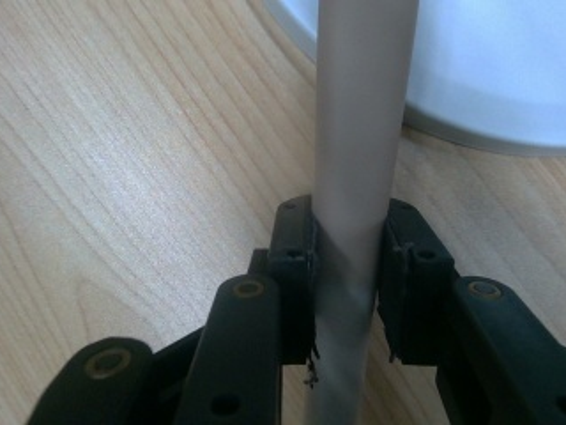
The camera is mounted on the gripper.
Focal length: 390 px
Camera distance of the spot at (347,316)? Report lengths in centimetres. Relative to the camera, the spot at (347,316) sits at a depth of 8.8 cm.
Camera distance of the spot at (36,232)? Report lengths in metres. The distance from the camera to the spot at (36,232) is 0.118 m.
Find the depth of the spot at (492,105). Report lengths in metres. The camera is separated from the spot at (492,105) by 0.105 m.
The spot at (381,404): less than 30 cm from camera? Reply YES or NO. YES.
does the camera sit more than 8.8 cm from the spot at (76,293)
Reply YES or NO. YES.
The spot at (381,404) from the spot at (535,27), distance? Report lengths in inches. In the real scene, the spot at (381,404) and the spot at (535,27) are separated by 4.7 in, point to point.
